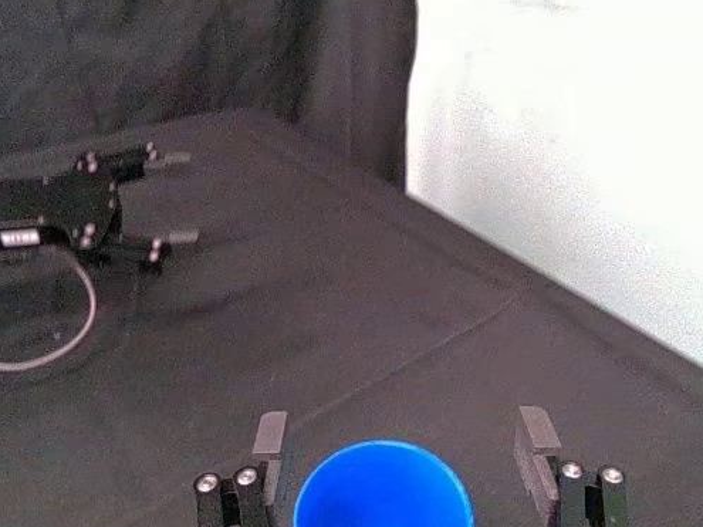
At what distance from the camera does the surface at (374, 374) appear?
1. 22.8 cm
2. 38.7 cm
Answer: 2
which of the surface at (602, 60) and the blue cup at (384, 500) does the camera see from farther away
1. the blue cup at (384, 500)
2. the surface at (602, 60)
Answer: 2
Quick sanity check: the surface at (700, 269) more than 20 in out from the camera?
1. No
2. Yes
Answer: 2
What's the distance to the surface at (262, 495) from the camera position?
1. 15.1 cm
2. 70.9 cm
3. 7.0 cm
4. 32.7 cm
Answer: 1
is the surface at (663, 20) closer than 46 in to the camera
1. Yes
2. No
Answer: 1
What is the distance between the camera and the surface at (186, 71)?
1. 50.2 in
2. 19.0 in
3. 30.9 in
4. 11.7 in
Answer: 3
